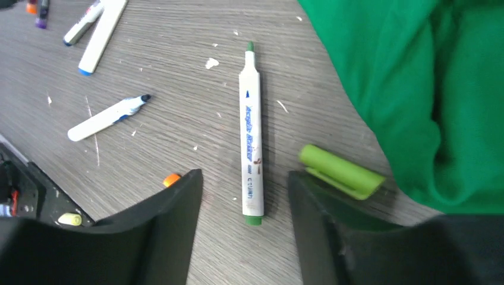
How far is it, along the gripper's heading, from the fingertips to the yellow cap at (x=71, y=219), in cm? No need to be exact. 4 cm
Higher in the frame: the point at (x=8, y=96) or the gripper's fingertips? the point at (x=8, y=96)
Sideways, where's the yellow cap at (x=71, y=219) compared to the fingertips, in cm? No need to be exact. 20 cm left
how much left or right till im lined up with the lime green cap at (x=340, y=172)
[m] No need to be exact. 0.05 m right
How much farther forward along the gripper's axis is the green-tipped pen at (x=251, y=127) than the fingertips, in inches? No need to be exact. 1 in
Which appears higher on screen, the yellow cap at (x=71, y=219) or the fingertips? the fingertips
